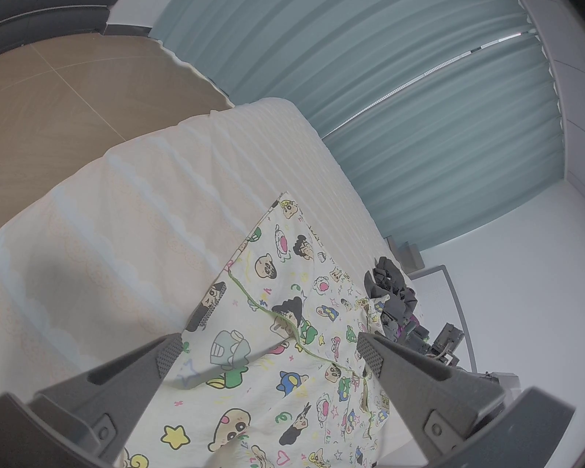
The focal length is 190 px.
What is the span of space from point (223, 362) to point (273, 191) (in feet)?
1.01

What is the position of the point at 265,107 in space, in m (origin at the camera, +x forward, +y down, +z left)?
(0.626, -0.470, 0.087)

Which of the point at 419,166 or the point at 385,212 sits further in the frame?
the point at 385,212

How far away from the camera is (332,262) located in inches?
17.60

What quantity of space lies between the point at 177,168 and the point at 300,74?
1.37m

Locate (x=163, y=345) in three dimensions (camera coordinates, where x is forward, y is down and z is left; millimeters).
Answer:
(62, 48, 54)

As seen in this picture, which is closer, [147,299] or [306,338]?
[147,299]

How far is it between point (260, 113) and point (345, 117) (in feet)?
3.23

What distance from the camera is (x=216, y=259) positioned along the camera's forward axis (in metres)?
0.21

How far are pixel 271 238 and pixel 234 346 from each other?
176 millimetres

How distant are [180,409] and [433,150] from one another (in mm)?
1897

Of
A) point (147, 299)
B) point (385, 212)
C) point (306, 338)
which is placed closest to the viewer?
point (147, 299)

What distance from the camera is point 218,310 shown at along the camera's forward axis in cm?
17.8

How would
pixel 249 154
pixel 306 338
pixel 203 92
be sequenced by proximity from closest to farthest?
pixel 306 338 < pixel 249 154 < pixel 203 92

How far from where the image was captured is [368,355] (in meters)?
0.08

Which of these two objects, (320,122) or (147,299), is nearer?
(147,299)

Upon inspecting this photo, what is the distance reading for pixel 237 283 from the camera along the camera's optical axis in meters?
0.21

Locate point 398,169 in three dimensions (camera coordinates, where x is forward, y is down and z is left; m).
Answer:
(1.455, -0.536, -0.892)

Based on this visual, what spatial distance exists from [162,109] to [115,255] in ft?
3.36

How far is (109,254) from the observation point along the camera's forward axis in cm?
11.3

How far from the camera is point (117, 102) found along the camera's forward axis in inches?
20.39

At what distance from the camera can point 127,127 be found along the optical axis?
53.3 cm

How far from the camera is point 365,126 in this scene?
4.195 ft
